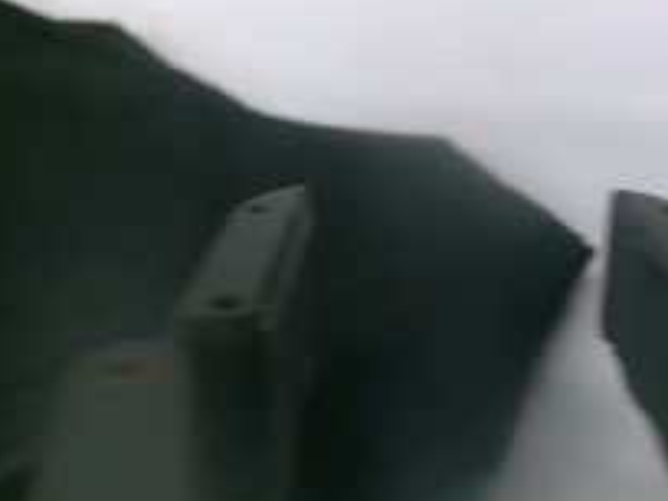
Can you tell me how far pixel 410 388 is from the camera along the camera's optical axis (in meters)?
0.134

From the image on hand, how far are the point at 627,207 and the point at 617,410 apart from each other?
5.1 centimetres

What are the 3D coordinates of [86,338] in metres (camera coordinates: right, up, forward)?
(-0.059, -0.021, 0.180)

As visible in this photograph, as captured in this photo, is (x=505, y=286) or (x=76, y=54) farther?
(x=76, y=54)

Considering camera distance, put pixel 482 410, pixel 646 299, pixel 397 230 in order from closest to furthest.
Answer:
pixel 646 299, pixel 482 410, pixel 397 230

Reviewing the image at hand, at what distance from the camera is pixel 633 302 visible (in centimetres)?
8.6

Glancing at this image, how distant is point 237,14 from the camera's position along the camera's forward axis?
9.43 inches

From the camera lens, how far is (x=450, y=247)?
160 millimetres

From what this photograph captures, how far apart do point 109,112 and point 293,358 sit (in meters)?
0.162

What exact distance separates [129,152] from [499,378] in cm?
13.3

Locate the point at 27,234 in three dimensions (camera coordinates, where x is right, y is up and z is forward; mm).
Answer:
(-86, 5, 209)

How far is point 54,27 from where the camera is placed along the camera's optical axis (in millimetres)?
253

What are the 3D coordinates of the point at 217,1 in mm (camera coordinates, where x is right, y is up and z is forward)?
(-40, 88, 249)

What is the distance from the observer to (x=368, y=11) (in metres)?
0.218

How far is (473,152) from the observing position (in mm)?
172

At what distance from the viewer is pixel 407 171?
172 mm

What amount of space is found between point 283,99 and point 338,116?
21mm

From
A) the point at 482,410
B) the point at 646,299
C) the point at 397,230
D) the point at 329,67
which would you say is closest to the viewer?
the point at 646,299

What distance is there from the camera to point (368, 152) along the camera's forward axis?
0.179m

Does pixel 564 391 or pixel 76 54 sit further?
pixel 76 54

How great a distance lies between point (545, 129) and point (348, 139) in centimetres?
5.0

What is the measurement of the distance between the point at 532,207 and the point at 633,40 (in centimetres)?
5.9
